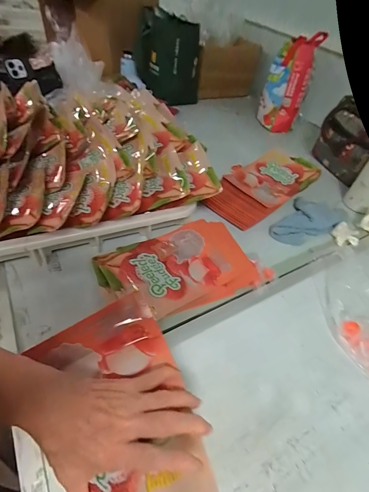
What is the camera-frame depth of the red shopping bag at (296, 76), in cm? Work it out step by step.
Edges: (317, 32), (278, 132)
True span across the view ~ 37.3 cm
Span in pixels = sqrt((317 - 278)**2 + (132 - 32)**2) = 107 px
Focal length ~ 270 px
Depth = focal length * true span / span in pixels = 270 * 37.3 / 107 = 94.1 cm
